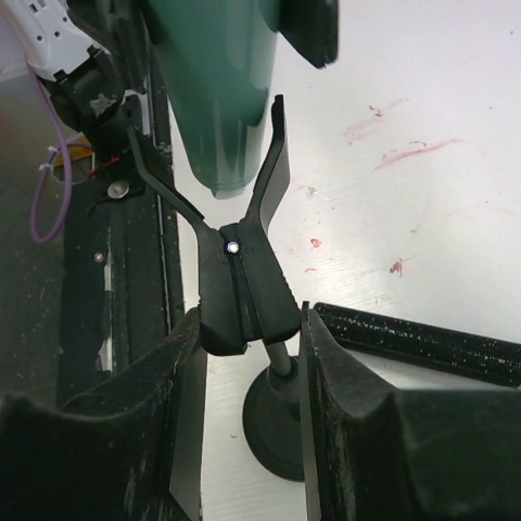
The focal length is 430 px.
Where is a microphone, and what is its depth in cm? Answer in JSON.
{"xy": [500, 363], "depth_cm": 35.1}
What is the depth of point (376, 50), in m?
0.623
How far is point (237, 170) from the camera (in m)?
0.131
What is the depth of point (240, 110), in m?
0.106
